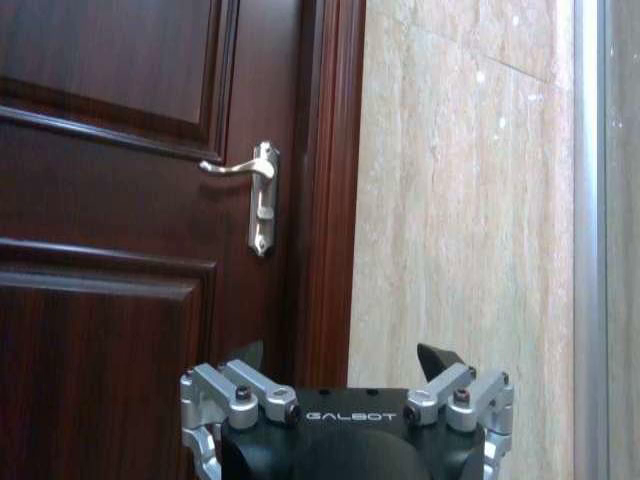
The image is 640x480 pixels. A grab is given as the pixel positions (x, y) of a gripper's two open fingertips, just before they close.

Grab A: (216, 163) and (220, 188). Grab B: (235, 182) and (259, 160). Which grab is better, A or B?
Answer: A

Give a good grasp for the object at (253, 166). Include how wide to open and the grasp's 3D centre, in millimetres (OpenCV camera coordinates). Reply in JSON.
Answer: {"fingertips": [[236, 161], [236, 188]], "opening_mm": 33, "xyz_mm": [-147, -88, 516]}

